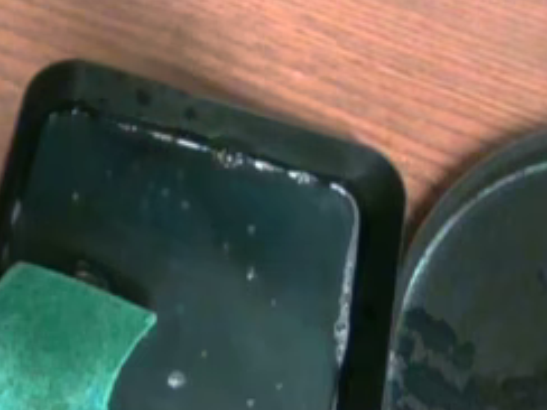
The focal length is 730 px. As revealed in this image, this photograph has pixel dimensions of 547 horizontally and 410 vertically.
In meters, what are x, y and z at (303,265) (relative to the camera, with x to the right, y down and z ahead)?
(0.014, 0.031, 0.373)

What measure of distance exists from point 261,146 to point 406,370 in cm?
13.6

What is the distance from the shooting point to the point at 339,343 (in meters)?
0.367

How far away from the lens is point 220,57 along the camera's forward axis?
15.72 inches

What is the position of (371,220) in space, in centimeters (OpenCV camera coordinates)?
(4.9, 0.9, 38.5)

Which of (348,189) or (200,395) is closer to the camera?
(200,395)

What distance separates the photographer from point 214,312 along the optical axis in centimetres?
34.9

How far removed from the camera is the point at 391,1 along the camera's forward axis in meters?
0.452

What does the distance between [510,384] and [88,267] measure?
0.753 feet

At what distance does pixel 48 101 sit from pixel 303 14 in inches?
6.33

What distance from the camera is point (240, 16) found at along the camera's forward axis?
41.2cm

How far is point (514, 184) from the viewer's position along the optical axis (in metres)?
0.435

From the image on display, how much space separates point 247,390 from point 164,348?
0.045 metres

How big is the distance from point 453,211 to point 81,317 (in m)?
0.214

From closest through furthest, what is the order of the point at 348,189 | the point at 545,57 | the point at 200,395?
1. the point at 200,395
2. the point at 348,189
3. the point at 545,57

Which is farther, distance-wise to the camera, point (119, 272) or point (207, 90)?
point (207, 90)

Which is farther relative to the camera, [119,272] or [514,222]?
[514,222]

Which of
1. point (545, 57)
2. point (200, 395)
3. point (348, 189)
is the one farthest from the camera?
point (545, 57)

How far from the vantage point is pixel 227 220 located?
36.5cm

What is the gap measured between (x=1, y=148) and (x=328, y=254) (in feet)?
0.562

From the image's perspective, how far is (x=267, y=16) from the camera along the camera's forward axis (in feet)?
1.372

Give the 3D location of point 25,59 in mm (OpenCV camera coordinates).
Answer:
(-124, -73, 360)

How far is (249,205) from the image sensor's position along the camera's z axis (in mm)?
372
